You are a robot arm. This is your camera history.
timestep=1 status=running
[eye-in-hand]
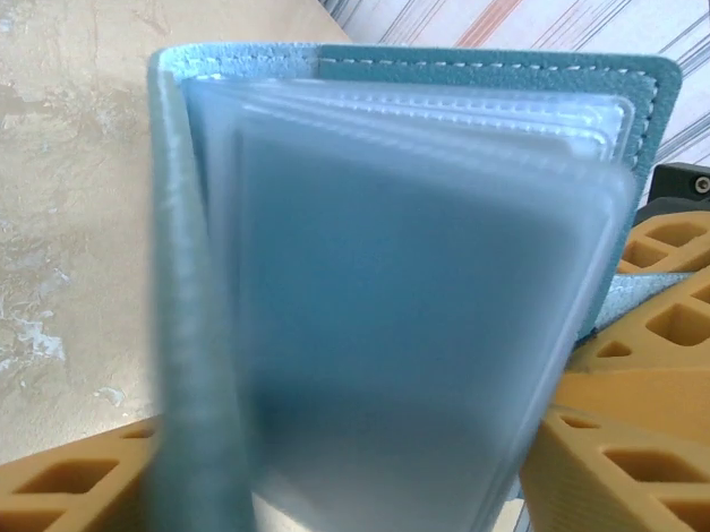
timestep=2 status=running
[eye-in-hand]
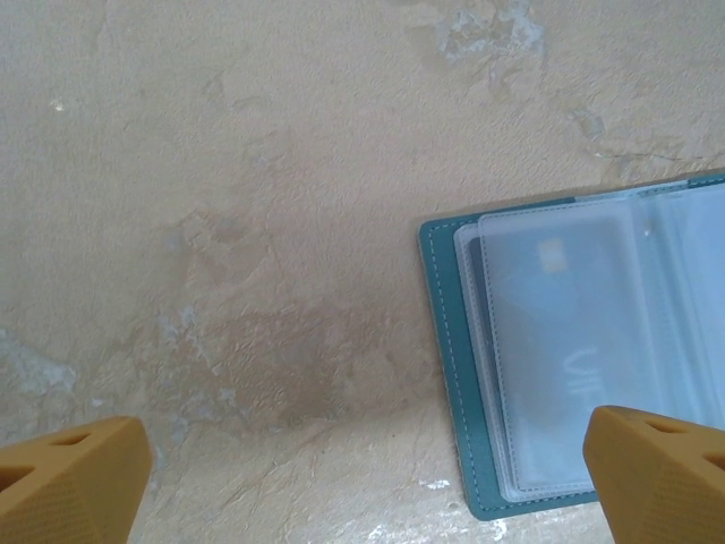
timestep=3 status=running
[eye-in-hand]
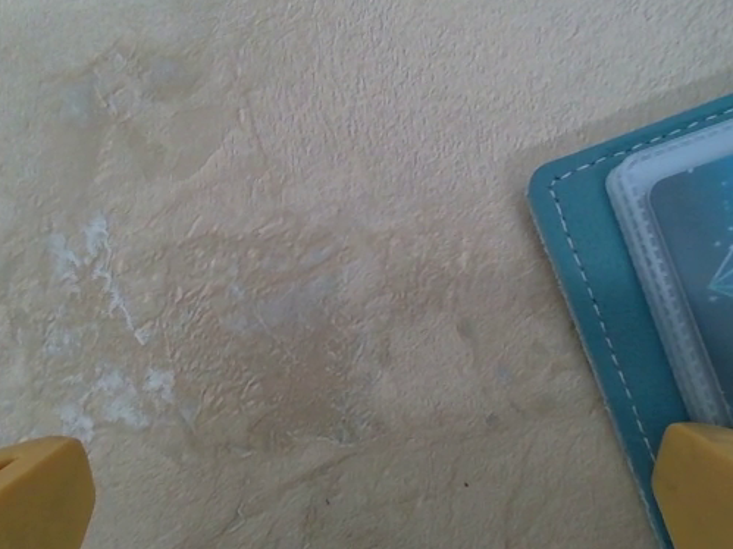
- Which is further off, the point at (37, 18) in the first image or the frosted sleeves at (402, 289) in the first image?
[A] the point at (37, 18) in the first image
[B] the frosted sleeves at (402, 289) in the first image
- A
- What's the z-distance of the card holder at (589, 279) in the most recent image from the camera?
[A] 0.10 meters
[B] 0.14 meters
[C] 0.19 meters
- A
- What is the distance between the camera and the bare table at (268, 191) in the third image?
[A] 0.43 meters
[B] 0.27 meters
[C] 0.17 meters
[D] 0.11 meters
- D
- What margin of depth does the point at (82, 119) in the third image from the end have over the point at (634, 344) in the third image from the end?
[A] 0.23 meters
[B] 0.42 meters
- A
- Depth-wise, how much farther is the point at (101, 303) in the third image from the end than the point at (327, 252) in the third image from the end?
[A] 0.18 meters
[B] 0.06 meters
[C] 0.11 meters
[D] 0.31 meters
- A
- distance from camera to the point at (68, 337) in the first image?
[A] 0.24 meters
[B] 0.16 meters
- A
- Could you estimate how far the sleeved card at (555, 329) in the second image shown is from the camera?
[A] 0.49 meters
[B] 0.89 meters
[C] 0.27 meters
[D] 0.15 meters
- D
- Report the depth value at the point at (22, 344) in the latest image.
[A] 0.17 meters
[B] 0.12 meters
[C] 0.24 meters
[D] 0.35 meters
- B
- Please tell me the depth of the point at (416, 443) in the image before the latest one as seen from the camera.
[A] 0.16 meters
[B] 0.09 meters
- A
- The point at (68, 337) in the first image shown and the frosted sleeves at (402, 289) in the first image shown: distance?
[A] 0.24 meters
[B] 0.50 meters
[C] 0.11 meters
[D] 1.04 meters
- A
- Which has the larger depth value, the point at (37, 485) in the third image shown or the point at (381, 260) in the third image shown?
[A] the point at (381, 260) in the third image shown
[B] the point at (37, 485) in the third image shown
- A
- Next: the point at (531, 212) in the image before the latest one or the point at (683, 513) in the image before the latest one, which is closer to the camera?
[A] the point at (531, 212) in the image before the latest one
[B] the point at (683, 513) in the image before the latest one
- B
